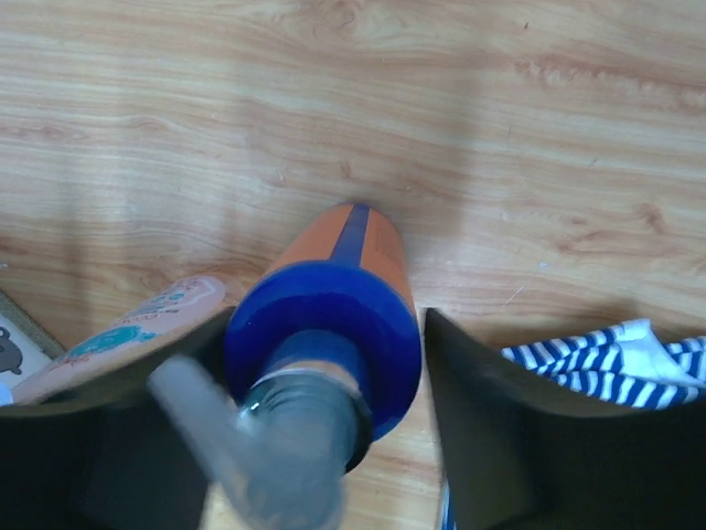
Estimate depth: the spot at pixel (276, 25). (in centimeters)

21.5 cm

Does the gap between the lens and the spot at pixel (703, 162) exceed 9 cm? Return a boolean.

true

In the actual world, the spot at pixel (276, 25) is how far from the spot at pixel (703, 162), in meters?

0.223 m

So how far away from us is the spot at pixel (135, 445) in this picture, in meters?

0.076 m

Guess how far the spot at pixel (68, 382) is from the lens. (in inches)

5.8 in

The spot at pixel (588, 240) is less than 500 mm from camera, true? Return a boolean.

true

